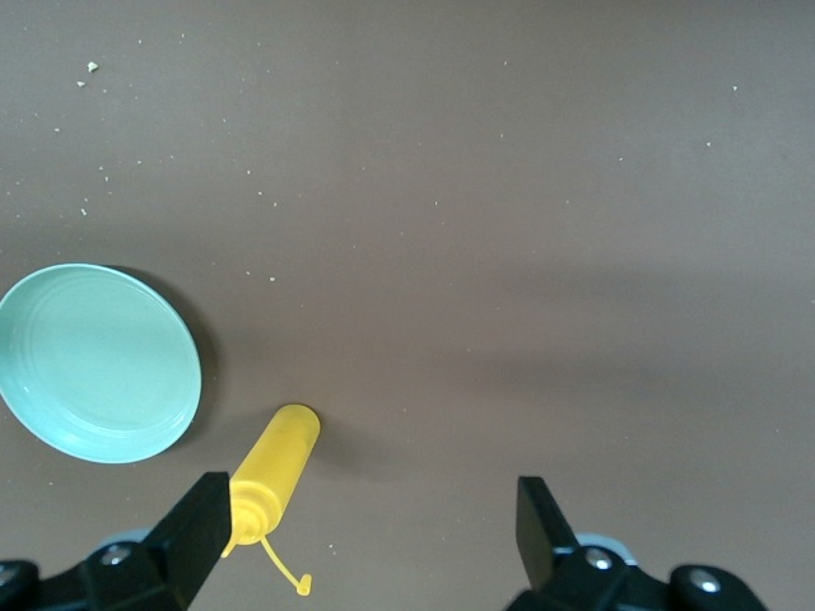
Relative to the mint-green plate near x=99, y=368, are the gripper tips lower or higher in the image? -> Lower.
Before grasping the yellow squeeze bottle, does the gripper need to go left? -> Yes.
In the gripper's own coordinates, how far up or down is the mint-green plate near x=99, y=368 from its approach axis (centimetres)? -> Down by 3.6 cm.
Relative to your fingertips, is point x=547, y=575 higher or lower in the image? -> Lower.
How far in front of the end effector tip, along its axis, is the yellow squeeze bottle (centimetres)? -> 19.4 cm.
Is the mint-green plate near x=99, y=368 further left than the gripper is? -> Yes.
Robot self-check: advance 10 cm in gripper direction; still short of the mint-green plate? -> Yes.
